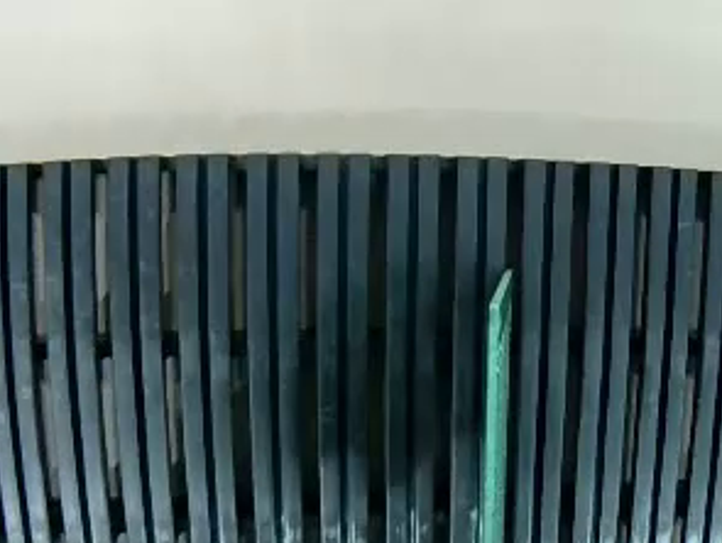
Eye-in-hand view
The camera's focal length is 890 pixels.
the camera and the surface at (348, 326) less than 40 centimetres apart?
yep
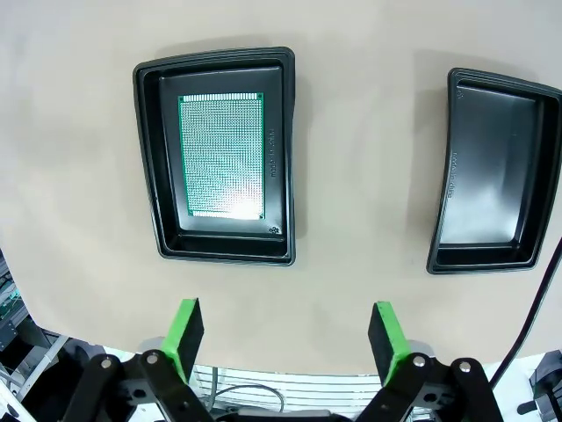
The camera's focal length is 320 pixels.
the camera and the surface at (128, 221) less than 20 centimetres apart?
nope
